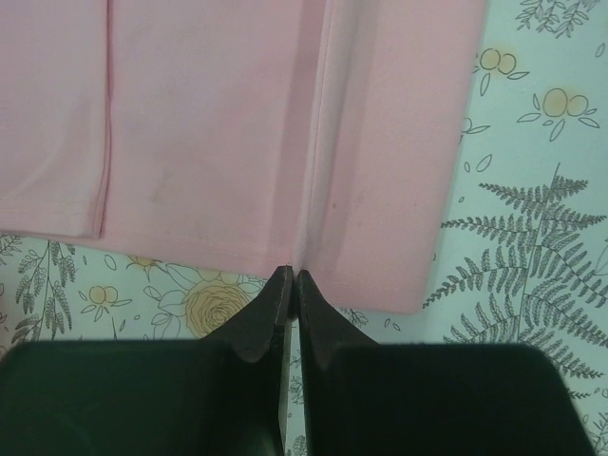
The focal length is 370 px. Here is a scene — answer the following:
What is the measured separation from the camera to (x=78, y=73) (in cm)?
19.4

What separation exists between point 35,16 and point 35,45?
14 mm

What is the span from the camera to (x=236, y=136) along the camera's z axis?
0.623 ft

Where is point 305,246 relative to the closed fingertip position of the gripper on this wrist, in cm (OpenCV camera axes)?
(0.6, -1.0, 3.8)

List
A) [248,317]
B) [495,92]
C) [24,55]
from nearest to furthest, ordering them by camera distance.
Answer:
[248,317], [495,92], [24,55]

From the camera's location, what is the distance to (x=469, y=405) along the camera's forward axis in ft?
0.099

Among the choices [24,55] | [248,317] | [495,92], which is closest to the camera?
[248,317]

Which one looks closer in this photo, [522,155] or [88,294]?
[522,155]

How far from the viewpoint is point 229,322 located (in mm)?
90

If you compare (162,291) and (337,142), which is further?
(162,291)

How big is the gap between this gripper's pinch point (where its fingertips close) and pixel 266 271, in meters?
0.051

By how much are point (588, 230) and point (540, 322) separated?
5.1 centimetres

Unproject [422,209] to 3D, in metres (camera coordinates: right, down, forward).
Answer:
(0.062, -0.011, 0.185)

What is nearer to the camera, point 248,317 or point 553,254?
point 248,317

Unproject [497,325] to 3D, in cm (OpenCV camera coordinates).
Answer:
(10.3, 4.8, 19.0)

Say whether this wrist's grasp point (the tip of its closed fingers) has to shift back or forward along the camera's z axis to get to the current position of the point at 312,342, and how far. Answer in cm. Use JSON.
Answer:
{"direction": "back", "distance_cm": 7.3}

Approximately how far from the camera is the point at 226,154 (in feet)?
0.629

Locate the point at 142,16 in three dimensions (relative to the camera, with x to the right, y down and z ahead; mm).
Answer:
(-78, -109, 186)

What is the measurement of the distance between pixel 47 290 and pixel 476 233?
238 millimetres

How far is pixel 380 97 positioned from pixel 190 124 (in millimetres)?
96

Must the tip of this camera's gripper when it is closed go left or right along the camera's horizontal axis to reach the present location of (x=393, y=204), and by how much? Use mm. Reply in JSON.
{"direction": "right", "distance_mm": 50}

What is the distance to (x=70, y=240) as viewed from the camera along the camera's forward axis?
20.8cm

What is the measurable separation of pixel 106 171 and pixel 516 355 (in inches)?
8.31

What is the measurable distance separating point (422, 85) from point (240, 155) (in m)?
0.095

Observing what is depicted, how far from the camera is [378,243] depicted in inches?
7.43

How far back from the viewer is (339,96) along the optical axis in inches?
7.02

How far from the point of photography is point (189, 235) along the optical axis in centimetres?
20.0
